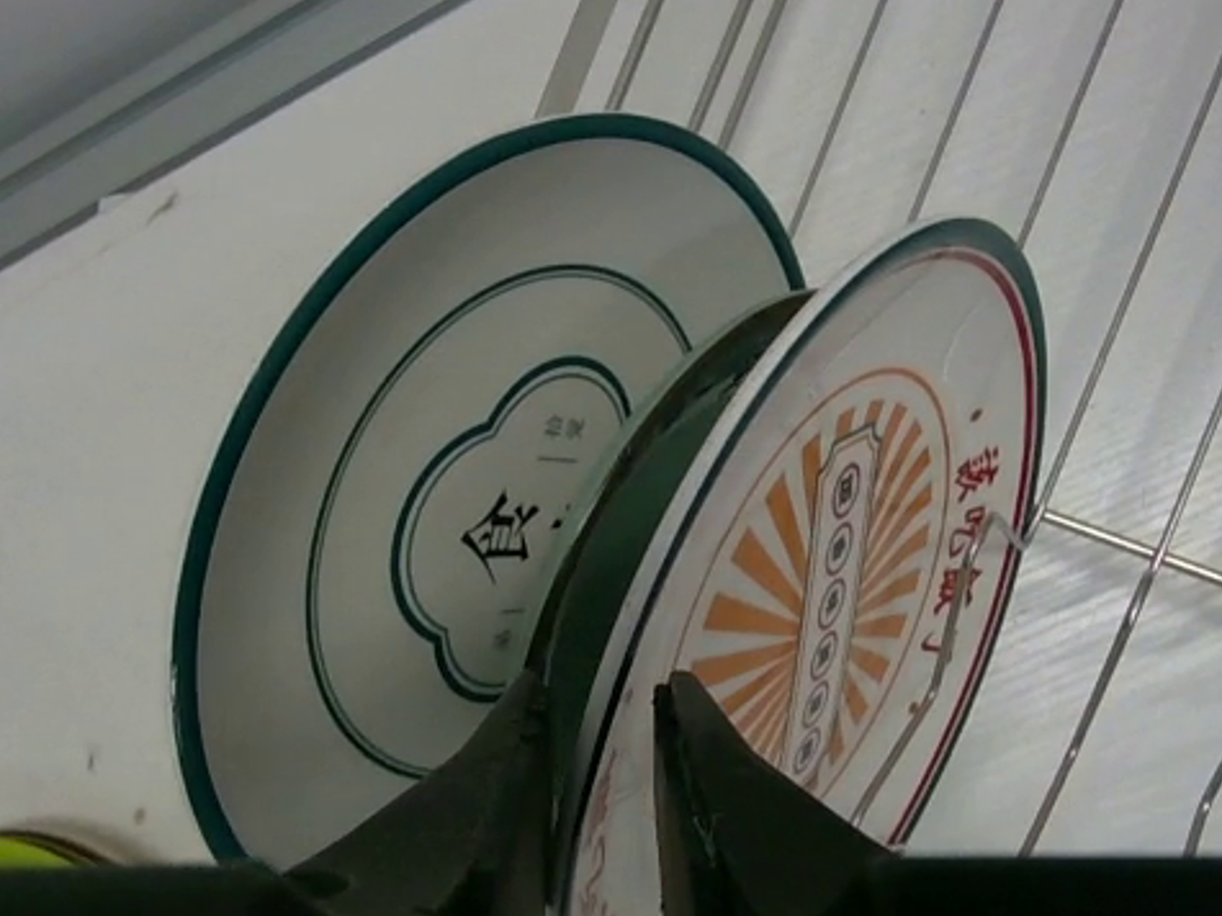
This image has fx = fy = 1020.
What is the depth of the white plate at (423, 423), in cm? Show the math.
True size ≈ 13.7 cm
Opposite edges: (188, 786), (672, 126)
Size in the image = √((672 − 188)² + (786 − 126)²) = 818 px
Distance = focal length × true size ÷ size in the image = 1020 × 13.7 ÷ 818 = 17.1 cm
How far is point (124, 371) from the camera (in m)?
0.350
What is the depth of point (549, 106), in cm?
32.3
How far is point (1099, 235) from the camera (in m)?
0.283
